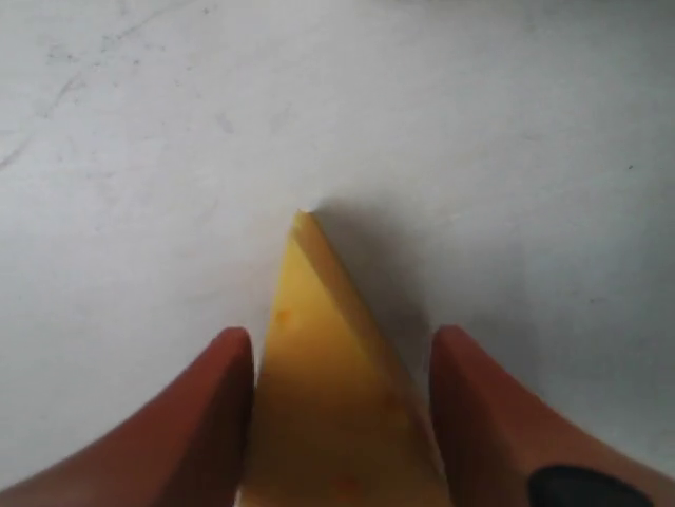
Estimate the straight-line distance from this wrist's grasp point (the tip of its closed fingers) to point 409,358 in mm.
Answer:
26

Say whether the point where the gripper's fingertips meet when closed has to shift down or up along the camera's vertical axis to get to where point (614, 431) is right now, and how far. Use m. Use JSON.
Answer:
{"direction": "down", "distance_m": 0.023}

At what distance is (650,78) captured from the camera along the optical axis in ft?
0.404

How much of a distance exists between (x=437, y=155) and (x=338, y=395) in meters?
0.062

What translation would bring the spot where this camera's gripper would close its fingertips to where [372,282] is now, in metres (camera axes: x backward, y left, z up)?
(-0.014, -0.008, 0.018)

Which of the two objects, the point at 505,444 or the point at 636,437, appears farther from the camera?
the point at 636,437

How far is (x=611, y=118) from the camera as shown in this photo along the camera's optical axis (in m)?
0.125

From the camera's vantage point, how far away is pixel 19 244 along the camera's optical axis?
5.26 inches

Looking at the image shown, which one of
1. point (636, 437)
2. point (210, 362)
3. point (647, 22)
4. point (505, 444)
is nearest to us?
point (505, 444)

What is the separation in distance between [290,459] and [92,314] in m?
0.069

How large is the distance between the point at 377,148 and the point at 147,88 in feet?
0.187

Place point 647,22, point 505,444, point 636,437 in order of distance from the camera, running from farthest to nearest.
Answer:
point 636,437 → point 647,22 → point 505,444

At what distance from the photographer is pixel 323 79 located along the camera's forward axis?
0.124 m

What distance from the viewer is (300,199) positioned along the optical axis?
0.426ft

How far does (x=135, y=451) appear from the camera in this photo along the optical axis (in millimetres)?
71

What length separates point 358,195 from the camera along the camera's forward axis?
0.130m

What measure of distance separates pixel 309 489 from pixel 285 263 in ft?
0.146

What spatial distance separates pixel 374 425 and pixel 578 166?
78 mm

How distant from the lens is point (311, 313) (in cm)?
10.1

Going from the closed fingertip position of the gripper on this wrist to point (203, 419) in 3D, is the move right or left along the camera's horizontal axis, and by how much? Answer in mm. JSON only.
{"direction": "left", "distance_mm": 22}

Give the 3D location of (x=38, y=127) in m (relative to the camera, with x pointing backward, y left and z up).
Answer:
(-0.127, 0.072, 0.025)

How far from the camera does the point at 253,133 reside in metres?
0.127

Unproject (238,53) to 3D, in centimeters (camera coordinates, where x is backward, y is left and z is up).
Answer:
(-12.3, 2.3, 4.2)

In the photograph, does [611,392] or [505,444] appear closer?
[505,444]

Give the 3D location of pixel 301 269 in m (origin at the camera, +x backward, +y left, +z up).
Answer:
(-0.101, 0.007, -0.008)

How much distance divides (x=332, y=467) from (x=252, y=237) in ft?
0.189

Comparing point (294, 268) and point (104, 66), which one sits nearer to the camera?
point (294, 268)
